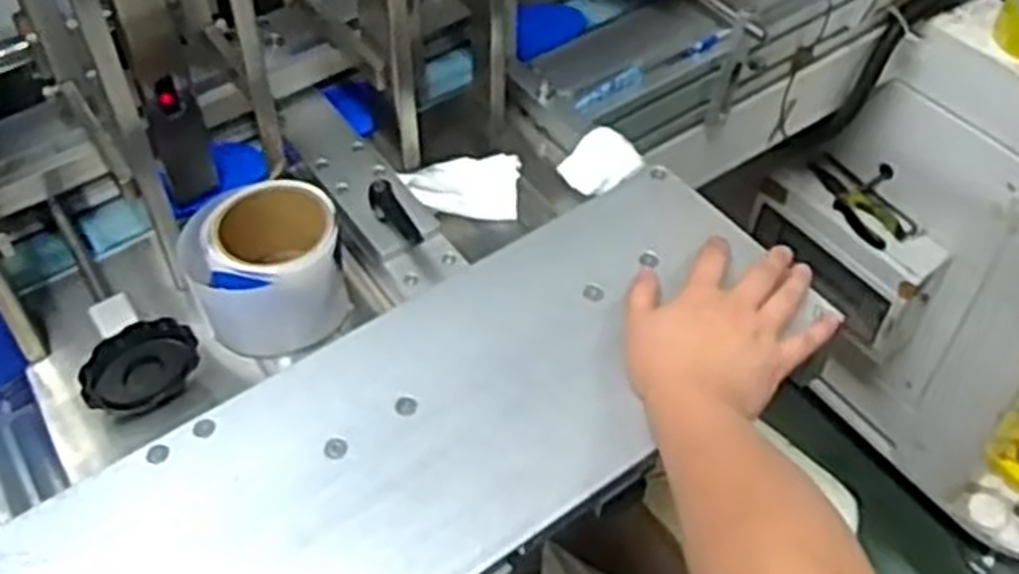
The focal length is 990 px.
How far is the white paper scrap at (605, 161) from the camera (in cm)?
79.6
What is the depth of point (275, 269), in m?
0.678
